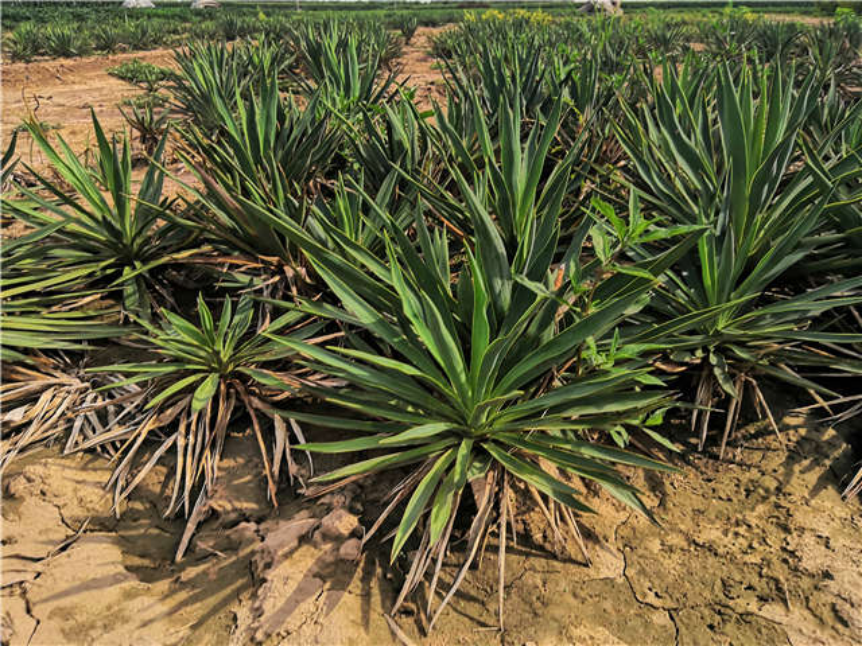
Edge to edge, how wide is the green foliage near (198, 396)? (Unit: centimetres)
46 cm
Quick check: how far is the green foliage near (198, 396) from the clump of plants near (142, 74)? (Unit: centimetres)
337 cm
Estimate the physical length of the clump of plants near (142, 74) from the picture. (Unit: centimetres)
39 cm
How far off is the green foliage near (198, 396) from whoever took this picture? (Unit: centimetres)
130 cm
